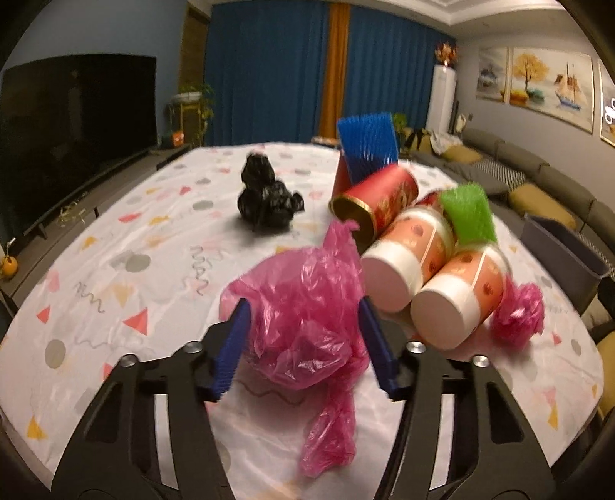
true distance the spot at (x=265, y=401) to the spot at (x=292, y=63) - 3.46 m.
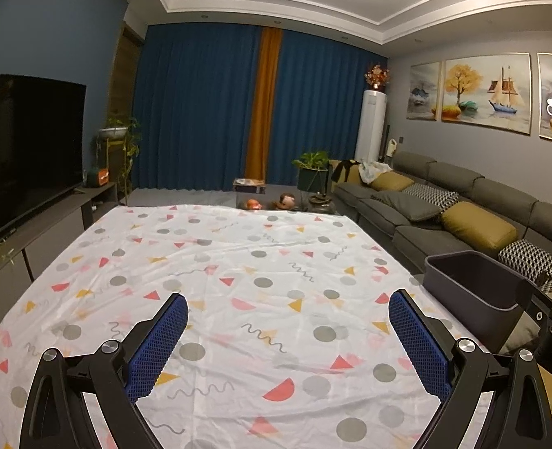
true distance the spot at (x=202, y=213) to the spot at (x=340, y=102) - 3.31 m.
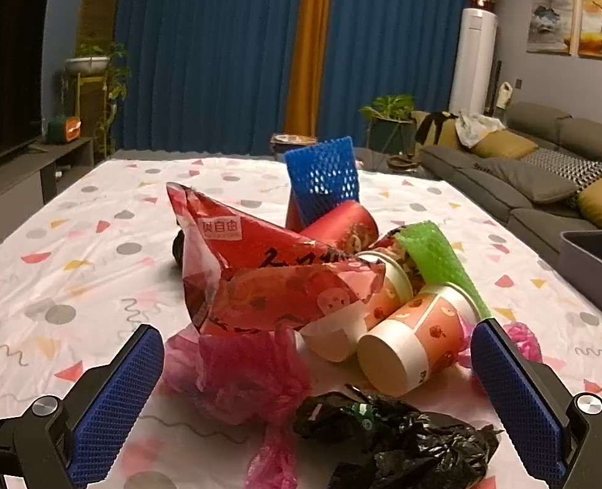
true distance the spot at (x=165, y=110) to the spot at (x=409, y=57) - 2.36 m.
